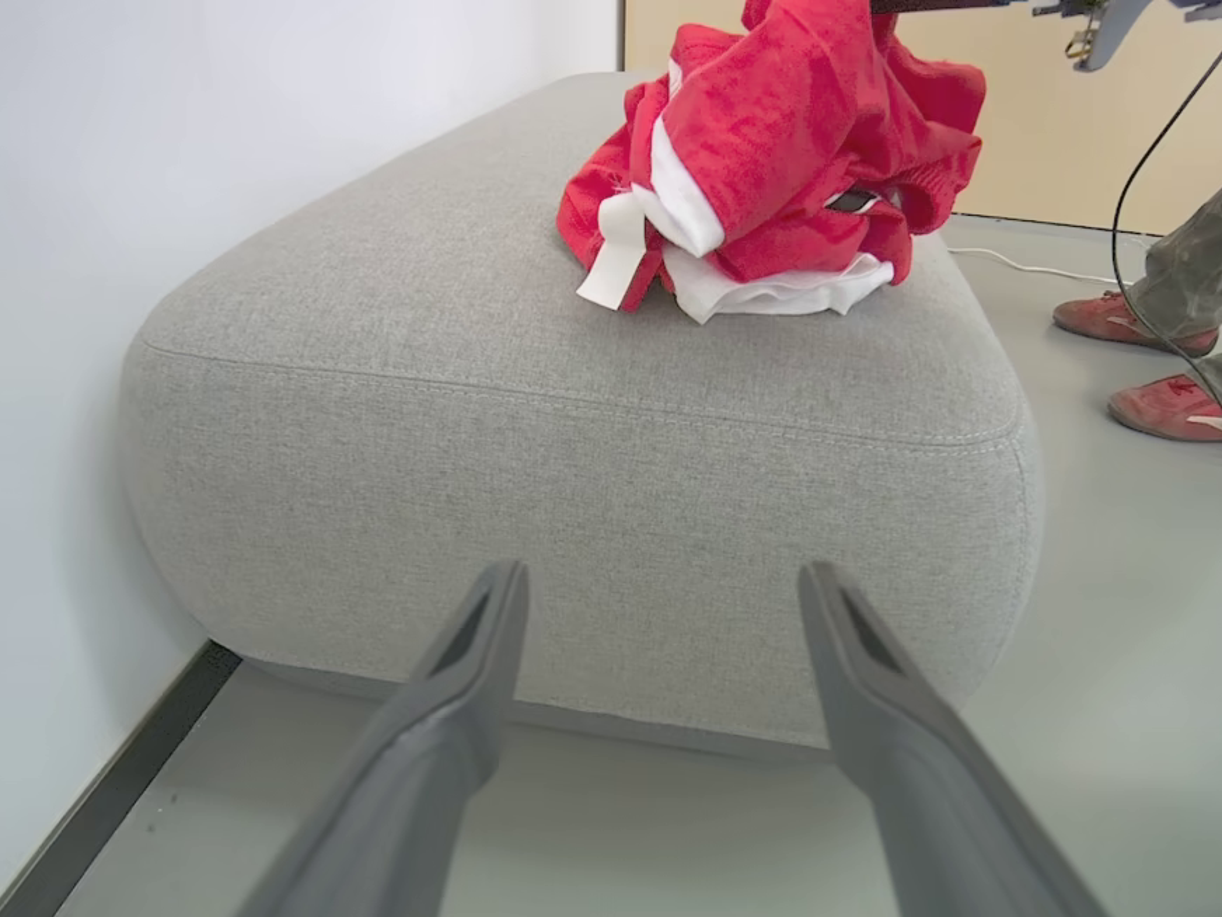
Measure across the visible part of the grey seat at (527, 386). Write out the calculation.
Real size ≈ 48.7 cm
Edges: (148, 316), (1040, 481)
Size in the image = √((1040 − 148)² + (481 − 316)²) = 907 px
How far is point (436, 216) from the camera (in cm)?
43.2
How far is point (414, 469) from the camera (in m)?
0.346
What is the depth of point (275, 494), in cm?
36.2
